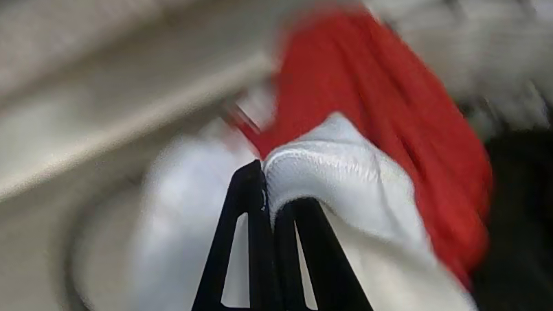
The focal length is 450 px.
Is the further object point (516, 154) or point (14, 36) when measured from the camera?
point (14, 36)

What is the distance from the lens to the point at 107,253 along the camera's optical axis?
626 mm

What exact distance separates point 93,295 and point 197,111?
304 mm

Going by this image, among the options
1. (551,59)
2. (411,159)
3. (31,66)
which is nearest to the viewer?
(411,159)

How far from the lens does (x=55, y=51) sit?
1.375ft

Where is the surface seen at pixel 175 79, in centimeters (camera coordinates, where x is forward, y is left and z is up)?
(54.1, 12.3, 9.1)

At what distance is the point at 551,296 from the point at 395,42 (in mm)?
178

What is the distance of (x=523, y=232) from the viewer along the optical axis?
11.37 inches

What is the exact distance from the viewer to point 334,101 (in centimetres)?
26.7

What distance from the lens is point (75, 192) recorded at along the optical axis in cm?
65.3

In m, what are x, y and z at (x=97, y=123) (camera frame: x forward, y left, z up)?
(0.554, 0.227, 0.042)

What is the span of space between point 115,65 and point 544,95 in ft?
1.246

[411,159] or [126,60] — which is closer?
[411,159]

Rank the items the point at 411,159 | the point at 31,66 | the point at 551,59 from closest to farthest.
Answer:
1. the point at 411,159
2. the point at 551,59
3. the point at 31,66

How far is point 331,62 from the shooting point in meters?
0.275

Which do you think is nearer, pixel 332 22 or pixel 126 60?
pixel 332 22

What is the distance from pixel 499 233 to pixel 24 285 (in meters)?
0.631

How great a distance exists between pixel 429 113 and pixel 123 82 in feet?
1.146

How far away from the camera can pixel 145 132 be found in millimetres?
605

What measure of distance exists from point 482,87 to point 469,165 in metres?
0.133

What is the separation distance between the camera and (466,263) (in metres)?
0.259

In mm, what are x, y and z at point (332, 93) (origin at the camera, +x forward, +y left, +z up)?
(268, -31, 35)

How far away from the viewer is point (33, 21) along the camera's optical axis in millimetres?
430
